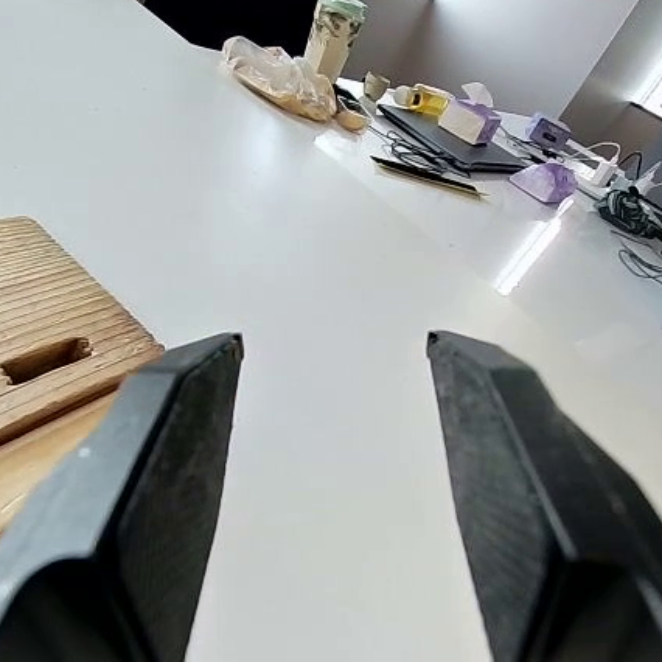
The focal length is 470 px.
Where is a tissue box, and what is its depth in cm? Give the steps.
Position in the image: (474, 121)
Opposite edges: (446, 108), (495, 133)
Apparent span = sqrt((495 - 446)^2 + (133 - 108)^2) = 55 px
True span: about 11.1 cm
Distance = focal length * true span / apparent span = 470 * 11.1 / 55 = 94.9 cm
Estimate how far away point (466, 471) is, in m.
0.079
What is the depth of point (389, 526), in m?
0.244
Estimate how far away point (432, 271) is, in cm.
48.5
